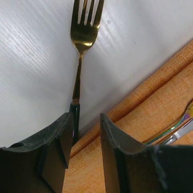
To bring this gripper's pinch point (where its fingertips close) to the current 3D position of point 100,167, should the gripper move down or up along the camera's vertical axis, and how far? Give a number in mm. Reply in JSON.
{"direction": "down", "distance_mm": 74}

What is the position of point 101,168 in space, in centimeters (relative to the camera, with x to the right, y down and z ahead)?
(0.6, 9.4, 20.4)

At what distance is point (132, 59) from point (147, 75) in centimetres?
2.5

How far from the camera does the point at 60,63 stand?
14.9cm

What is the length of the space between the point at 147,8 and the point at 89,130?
5.17 inches

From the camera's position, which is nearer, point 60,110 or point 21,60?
point 21,60

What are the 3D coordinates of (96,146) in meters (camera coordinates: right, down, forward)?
(0.001, 0.052, 0.165)

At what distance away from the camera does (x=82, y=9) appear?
0.13 meters

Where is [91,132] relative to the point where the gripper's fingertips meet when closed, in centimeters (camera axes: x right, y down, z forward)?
(0.4, 2.2, 2.3)

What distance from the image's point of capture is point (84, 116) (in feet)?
0.59

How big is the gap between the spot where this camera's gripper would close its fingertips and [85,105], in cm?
2.5

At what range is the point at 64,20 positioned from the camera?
0.13 m

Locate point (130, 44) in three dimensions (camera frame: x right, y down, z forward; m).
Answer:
(0.032, -0.049, 0.150)

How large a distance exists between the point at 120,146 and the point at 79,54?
3.94 inches

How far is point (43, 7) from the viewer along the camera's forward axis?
12.7 cm

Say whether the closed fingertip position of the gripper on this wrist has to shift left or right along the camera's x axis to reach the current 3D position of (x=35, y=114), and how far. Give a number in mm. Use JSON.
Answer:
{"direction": "left", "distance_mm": 57}

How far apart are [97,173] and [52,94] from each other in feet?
0.42

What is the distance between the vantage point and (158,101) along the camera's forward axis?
0.15 meters

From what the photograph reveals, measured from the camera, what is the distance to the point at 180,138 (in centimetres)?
20.6

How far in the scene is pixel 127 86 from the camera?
0.17 metres

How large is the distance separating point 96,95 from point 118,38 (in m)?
0.06

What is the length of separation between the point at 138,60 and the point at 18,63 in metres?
0.12

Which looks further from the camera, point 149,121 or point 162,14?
point 149,121

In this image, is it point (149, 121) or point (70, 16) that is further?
point (149, 121)

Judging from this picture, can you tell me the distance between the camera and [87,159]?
6.77 inches
